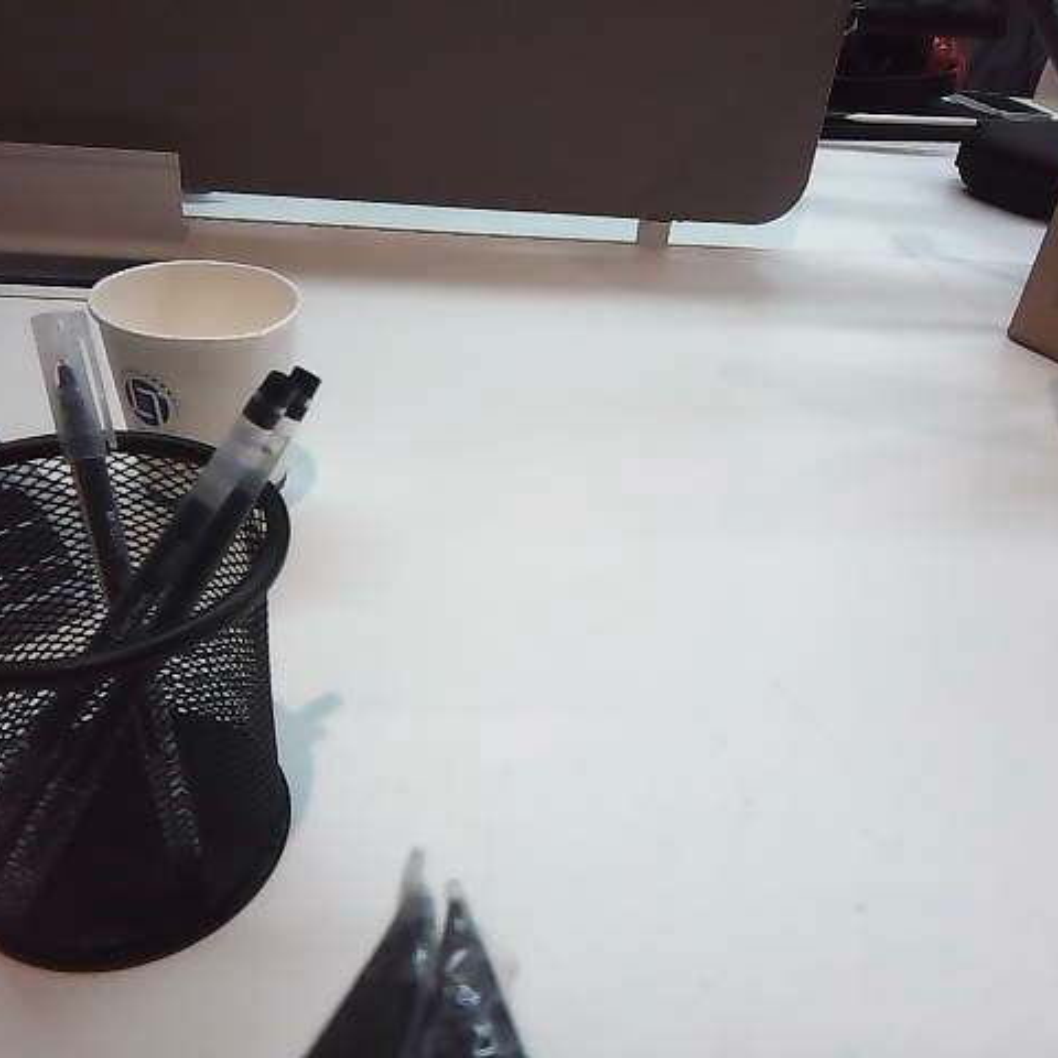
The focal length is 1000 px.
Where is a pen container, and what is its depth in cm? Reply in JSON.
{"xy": [111, 799], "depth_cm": 21.0}
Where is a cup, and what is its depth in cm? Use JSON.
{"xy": [210, 307], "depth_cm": 38.9}
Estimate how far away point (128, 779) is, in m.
0.208
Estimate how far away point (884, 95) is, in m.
1.105
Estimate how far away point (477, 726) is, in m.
0.313
